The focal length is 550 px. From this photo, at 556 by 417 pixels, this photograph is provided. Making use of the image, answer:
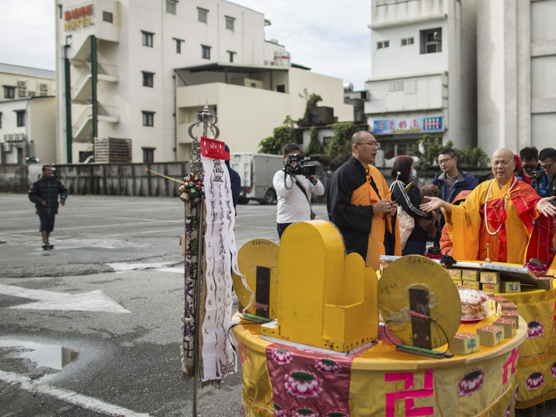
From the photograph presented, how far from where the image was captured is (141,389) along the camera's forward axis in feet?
13.9

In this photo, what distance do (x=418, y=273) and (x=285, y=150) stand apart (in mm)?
5240

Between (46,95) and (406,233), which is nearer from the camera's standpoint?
(406,233)

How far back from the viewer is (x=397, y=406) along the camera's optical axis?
2.44 m

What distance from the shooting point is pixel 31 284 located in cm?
825

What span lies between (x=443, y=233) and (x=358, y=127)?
26.5 metres

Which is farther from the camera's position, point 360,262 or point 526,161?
point 526,161

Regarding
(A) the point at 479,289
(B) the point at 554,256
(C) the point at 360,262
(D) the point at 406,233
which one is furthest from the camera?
(D) the point at 406,233

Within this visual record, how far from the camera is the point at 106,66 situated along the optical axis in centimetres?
4093

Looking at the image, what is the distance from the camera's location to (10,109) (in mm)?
47883

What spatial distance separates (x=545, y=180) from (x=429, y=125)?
74.0ft

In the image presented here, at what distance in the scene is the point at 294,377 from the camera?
257cm

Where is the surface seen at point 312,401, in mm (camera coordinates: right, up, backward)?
(158, -890, -2549)

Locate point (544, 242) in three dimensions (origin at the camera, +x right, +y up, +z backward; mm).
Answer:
(2127, -271, -4364)

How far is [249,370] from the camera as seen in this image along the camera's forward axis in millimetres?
2852

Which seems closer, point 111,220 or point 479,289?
point 479,289

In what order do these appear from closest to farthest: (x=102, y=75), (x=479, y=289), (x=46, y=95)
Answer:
(x=479, y=289) → (x=102, y=75) → (x=46, y=95)

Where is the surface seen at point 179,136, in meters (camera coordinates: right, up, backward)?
(-7.61, 5.55, -42.89)

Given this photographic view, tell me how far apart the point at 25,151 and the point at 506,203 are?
48371 mm

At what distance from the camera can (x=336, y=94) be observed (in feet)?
156

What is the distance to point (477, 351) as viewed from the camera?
2.51 metres

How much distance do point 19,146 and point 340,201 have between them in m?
49.1

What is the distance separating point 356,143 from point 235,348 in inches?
76.8
